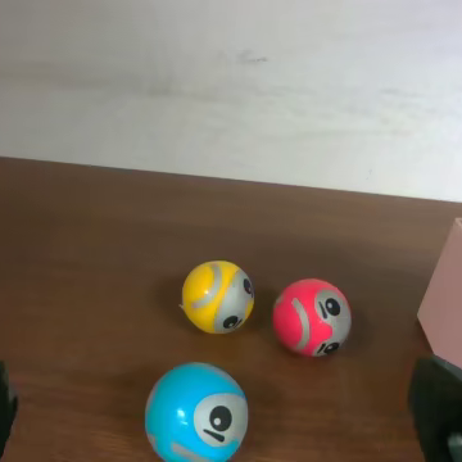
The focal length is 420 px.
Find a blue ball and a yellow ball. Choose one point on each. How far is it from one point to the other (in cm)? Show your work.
Blue ball: pixel (195, 404), depth ~ 22.1 cm
Yellow ball: pixel (218, 289), depth ~ 32.1 cm
Difference in the image plane ~ 5.0 cm
Depth difference = 32.1 - 22.1 = 10.0 cm
Distance = sqrt(difference in the image plane**2 + depth difference**2) = sqrt(5.0**2 + 10.0**2) = 11.2 cm
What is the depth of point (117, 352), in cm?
32.8
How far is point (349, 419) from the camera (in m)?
0.285
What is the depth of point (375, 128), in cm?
58.7
